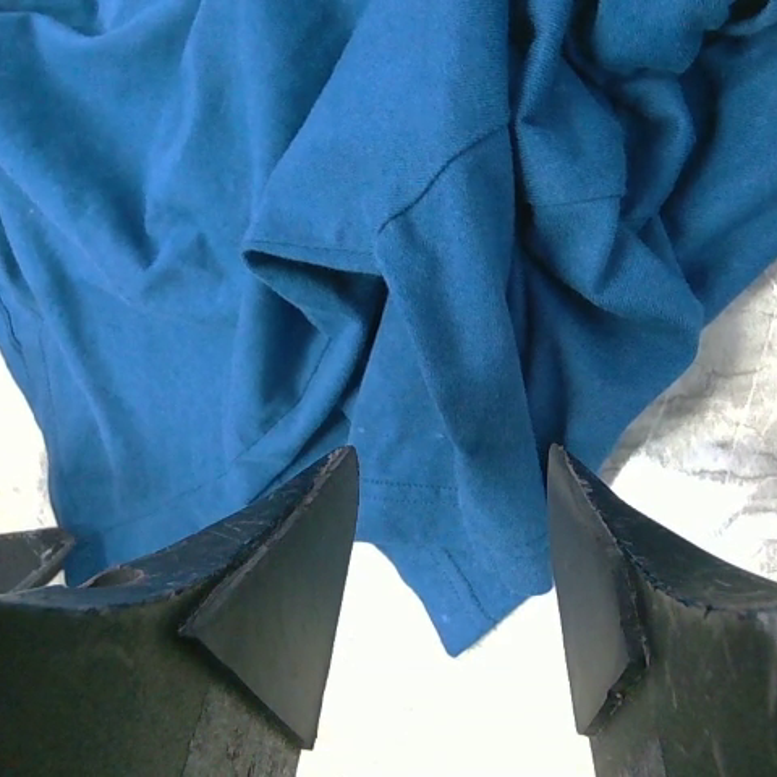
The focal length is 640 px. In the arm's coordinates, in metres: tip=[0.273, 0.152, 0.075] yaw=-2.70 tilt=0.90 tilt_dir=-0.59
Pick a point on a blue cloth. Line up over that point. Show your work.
Blue cloth: pixel (436, 235)
Where the gripper would land: (499, 445)
Offset right in the image: about -0.006 m
Offset up in the image: about 0.053 m
Image right, in the arm's axes = (cos(yaw), sin(yaw)) = (cos(-2.70), sin(-2.70)) = (-0.904, -0.427)
Image up, in the arm's axes = (-sin(yaw), cos(yaw)) = (0.427, -0.904)
Move = offset right * image right + offset up * image up = -0.006 * (-0.904, -0.427) + 0.053 * (0.427, -0.904) = (0.028, -0.045) m
Goal = tip + move = (0.273, 0.152) + (0.028, -0.045) = (0.301, 0.107) m
Distance to move = sqrt(0.028^2 + (-0.045)^2) = 0.053 m
Lined up to begin with (within 0.02 m)? 0.053 >= 0.02, so no
